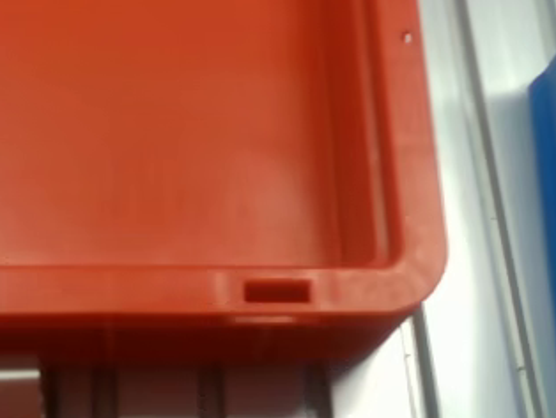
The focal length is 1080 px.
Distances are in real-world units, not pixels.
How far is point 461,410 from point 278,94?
14.4cm

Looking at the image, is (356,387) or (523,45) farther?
(523,45)

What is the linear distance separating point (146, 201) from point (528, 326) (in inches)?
6.21

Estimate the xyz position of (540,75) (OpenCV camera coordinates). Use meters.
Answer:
(0.111, -0.057, 0.458)

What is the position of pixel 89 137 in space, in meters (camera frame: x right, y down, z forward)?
(-0.076, -0.029, 0.434)

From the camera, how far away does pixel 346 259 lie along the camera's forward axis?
426mm

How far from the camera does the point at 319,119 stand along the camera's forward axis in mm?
450

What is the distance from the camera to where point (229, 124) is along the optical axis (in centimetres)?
44.3

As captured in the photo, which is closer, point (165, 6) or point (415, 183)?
point (415, 183)

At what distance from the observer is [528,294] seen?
43.7cm

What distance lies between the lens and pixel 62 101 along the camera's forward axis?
0.437m

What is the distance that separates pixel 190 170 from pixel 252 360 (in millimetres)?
82

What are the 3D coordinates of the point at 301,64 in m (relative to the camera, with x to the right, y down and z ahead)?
(0.010, -0.061, 0.457)

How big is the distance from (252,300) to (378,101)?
87 millimetres

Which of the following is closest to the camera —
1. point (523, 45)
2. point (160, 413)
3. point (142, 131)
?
point (160, 413)

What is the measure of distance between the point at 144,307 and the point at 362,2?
0.471 ft

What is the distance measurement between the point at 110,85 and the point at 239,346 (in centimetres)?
13.0

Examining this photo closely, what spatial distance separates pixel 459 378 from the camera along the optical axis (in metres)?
0.423

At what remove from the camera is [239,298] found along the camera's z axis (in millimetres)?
341

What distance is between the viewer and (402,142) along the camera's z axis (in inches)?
14.31

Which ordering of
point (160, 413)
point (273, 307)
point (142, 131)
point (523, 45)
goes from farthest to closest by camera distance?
1. point (523, 45)
2. point (142, 131)
3. point (160, 413)
4. point (273, 307)

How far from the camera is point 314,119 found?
449 mm

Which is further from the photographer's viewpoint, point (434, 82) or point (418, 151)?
point (434, 82)
